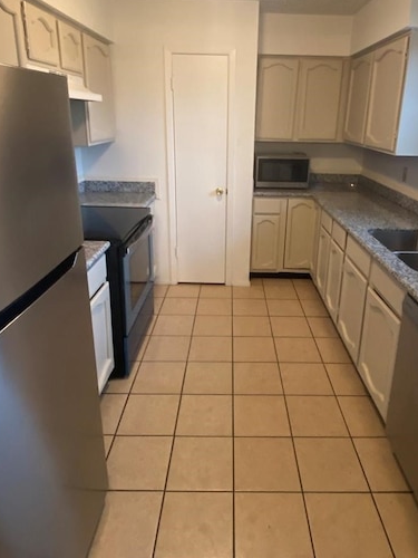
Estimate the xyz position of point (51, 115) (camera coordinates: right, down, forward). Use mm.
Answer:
(-427, -455, 992)

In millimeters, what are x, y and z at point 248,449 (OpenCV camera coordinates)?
(205, 812, 1938)

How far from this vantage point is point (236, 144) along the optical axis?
302 centimetres

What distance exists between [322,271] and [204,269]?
110 cm

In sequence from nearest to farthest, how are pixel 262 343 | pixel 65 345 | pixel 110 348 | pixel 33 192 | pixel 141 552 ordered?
pixel 33 192 < pixel 65 345 < pixel 141 552 < pixel 110 348 < pixel 262 343

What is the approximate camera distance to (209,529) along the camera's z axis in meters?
1.61

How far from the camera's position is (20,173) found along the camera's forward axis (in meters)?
0.88

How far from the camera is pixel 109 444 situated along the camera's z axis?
1988mm

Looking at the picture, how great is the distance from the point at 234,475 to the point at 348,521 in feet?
1.64

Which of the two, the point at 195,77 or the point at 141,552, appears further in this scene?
the point at 195,77

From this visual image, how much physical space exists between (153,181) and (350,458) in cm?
248

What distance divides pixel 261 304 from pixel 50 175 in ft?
8.10

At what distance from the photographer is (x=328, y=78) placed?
3.14 meters

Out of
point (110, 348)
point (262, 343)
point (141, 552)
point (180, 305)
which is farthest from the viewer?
point (180, 305)

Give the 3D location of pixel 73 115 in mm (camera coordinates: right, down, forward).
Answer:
(-882, -1087, 2363)

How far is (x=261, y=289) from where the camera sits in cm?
351

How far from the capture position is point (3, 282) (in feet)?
2.83

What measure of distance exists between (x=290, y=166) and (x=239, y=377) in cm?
199

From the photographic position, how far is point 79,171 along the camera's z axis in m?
3.12

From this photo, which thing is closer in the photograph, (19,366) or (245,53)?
(19,366)

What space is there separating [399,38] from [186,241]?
2.30 metres

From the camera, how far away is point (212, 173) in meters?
3.17
